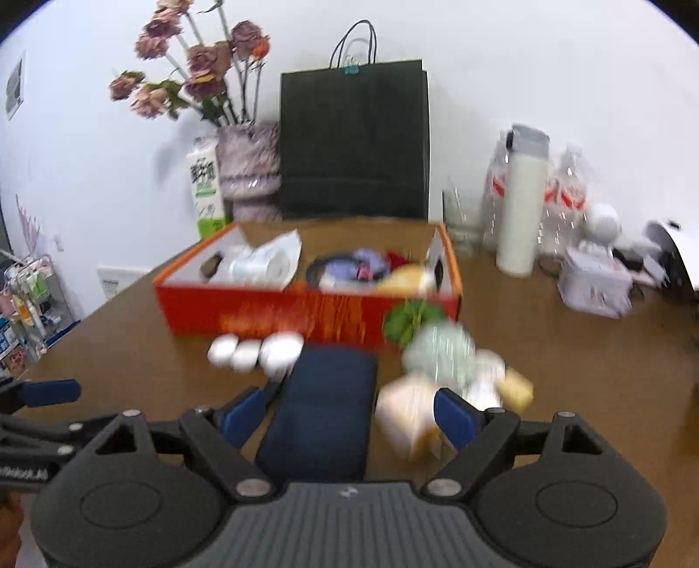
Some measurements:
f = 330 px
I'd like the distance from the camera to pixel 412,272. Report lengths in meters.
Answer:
Approx. 0.344 meters
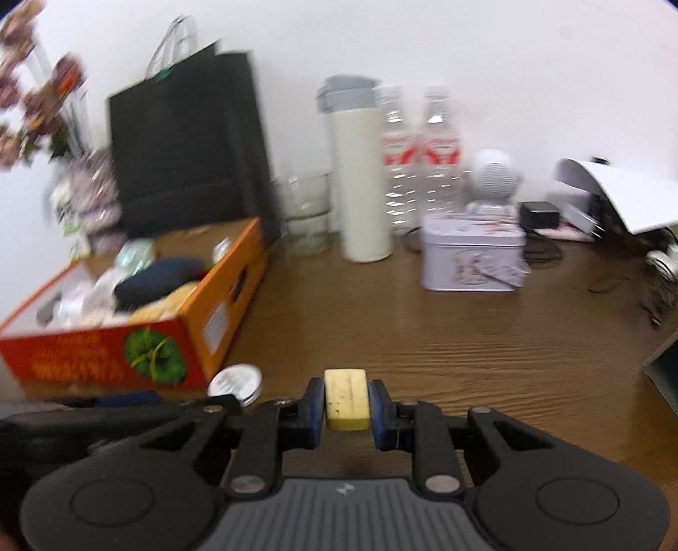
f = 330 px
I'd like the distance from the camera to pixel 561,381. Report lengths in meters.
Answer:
Approx. 0.192 meters
